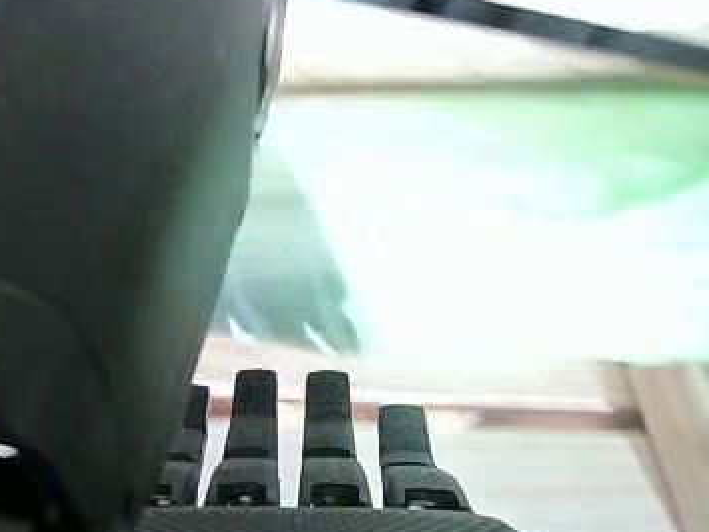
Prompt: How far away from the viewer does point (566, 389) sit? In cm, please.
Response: That's 30 cm.

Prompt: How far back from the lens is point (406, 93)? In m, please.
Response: That's 0.19 m.

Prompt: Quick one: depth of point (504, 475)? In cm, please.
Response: That's 27 cm.

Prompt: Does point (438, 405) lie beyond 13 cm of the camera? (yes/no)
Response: yes

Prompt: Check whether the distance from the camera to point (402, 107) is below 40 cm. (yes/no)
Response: yes

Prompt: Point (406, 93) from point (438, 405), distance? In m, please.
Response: I get 0.15 m.

